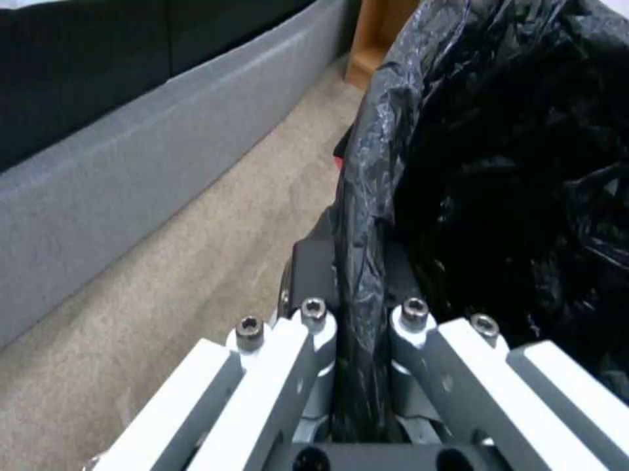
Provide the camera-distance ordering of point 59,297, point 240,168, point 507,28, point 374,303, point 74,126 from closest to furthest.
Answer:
1. point 374,303
2. point 507,28
3. point 74,126
4. point 59,297
5. point 240,168

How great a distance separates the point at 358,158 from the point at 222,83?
52.1 cm

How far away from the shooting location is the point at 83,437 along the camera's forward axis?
0.39m

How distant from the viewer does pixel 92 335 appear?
45.1 cm

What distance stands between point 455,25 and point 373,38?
1.08 m

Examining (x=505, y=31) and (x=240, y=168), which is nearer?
(x=505, y=31)

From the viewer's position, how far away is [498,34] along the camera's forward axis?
0.493ft

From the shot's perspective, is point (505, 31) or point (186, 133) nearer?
point (505, 31)

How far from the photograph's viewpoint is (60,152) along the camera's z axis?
37.1cm

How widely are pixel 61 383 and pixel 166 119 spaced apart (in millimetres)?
305

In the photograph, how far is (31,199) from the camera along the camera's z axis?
13.91 inches

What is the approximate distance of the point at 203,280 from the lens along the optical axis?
54.4 centimetres

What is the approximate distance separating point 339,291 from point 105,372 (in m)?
0.46

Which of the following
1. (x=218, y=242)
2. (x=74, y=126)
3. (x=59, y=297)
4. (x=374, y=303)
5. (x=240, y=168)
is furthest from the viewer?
(x=240, y=168)

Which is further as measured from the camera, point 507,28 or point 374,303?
point 507,28

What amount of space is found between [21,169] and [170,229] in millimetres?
251

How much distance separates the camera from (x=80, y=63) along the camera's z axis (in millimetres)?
360

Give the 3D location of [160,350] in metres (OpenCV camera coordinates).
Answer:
(-0.225, 0.127, 0.464)

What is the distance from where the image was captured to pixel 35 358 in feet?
1.37

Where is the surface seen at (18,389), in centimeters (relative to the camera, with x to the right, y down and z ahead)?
(-37.0, 14.5, 39.5)

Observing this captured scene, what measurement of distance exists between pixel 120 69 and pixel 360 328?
0.45m

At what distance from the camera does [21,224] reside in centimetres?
35.5

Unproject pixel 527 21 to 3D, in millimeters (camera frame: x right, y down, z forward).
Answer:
(100, -76, 150)
